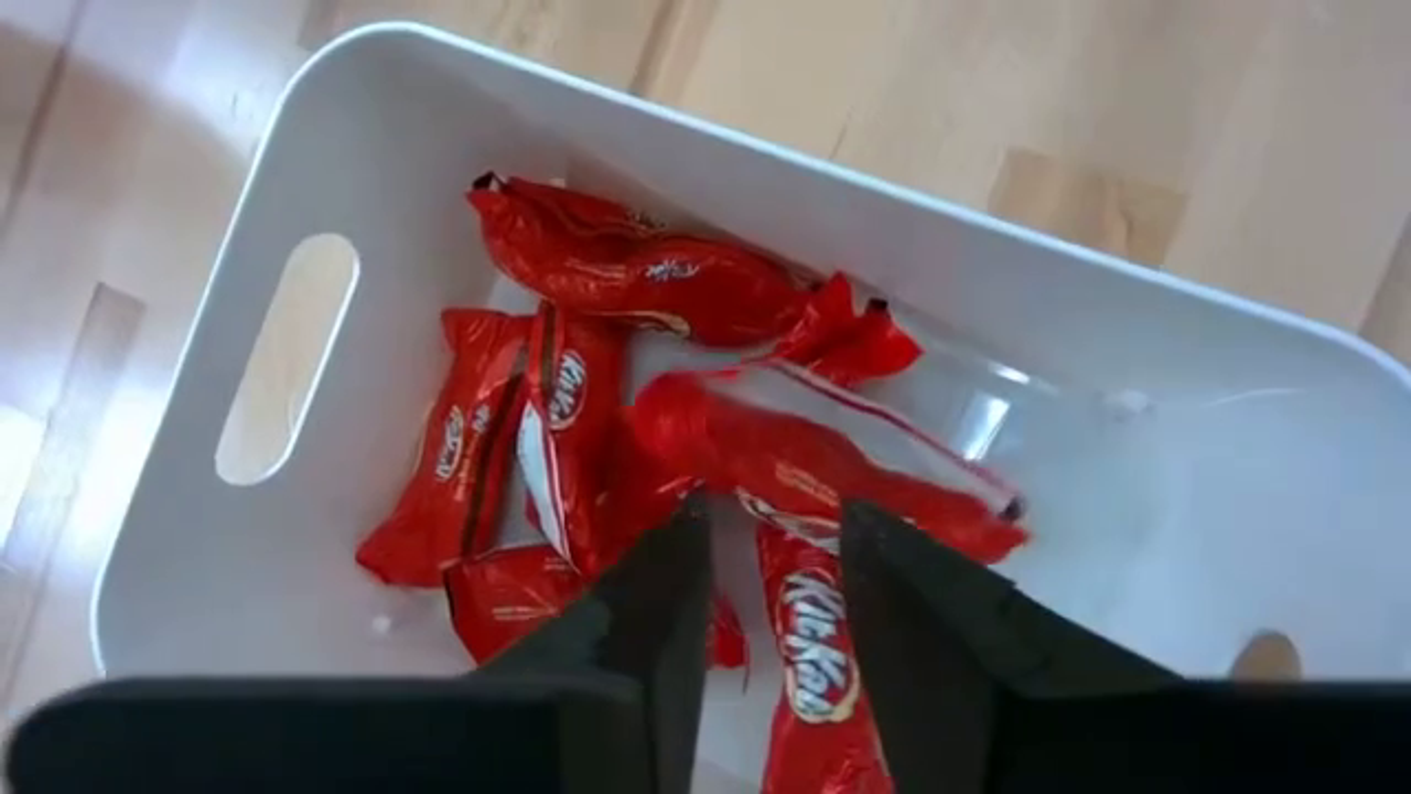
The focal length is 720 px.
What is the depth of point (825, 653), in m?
0.154
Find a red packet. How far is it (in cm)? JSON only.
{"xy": [437, 528], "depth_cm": 18.4}
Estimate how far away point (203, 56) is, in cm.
23.4
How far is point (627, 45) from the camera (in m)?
0.204
